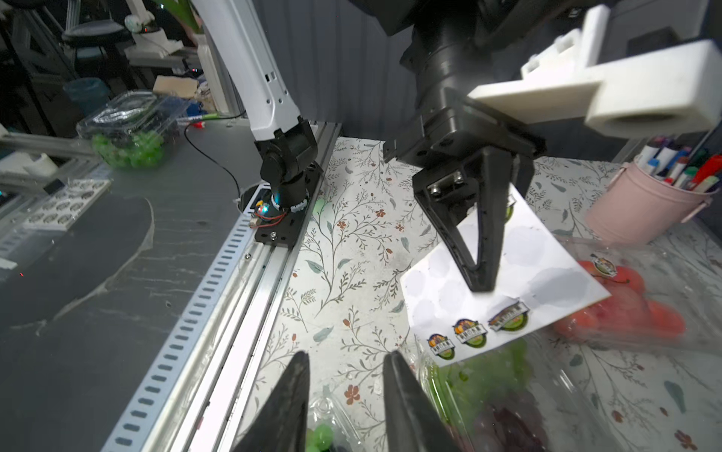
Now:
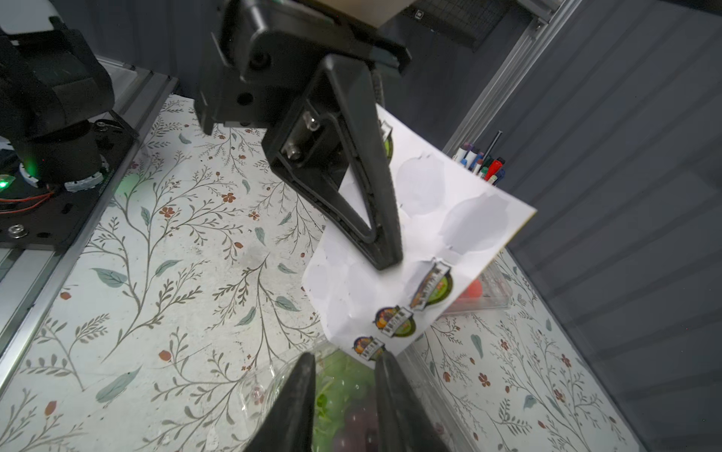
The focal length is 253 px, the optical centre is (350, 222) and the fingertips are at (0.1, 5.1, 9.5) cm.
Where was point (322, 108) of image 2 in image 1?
[470, 173]
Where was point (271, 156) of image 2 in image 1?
[418, 188]
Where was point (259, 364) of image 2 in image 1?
[407, 344]
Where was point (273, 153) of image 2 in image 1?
[420, 186]
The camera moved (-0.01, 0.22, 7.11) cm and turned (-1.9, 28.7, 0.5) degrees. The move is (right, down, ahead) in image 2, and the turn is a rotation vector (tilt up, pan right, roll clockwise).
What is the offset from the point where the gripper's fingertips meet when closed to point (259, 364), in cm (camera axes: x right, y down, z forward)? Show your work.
Match in image 1: (407, 344)
Lens distortion: small
Corrected for the turn = (407, 344) rotated by (1.9, -28.7, -0.5) degrees = (279, 335)
Disparity in y = 335 − 364 = -29 px
Pixels from centre = 335 − 222 = 113 px
Depth = (focal length × move down − pixels from centre × move ahead) ÷ disparity = (253 × 0.22 − 113 × 7.11) ÷ (-29) = (55.66 − 803.43) ÷ (-29) = -747.77 ÷ (-29) = 25.8 cm
Right of the camera ≈ -9.2 cm
Down from the camera ≈ 13.6 cm
From the fingertips = (right, down, depth) − fingertips = (-9.2, 13.6, 25.8) − (0.1, 5.1, 9.5) = (-9.3, 8.5, 16.3) cm
Would the fingertips close on that exact spot? no
